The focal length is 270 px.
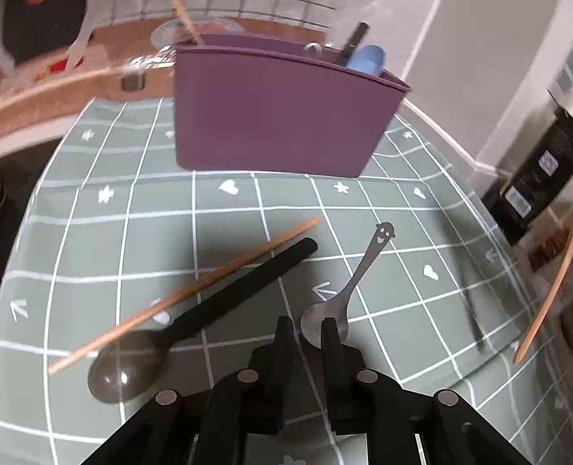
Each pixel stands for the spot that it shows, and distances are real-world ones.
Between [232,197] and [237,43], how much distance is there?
142mm

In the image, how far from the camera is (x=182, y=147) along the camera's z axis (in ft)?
0.631

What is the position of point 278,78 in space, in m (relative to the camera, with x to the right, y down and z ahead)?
(-0.007, -0.105, 0.160)

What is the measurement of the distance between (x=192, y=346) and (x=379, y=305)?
11.6 cm

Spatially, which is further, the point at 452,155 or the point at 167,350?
the point at 452,155

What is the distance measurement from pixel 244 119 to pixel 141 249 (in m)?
0.114

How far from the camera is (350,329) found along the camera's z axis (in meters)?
0.145

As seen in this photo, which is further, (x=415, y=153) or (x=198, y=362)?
(x=415, y=153)

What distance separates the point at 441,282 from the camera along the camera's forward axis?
0.186m

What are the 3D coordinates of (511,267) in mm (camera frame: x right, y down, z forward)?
(231, 31, 200)

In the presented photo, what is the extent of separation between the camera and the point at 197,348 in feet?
0.396

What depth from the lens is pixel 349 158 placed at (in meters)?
0.231

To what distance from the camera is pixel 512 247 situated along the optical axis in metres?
0.253

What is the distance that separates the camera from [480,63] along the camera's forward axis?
8.43 inches

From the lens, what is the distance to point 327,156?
0.224 metres

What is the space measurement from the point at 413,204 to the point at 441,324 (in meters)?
0.131

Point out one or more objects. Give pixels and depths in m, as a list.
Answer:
- black-handled spoon (234,295): 0.145 m
- wooden chopstick (191,290): 0.141 m
- small metal spoon (364,264): 0.176 m
- green checked mat (87,264): 0.132 m

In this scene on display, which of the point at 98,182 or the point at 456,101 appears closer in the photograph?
the point at 98,182
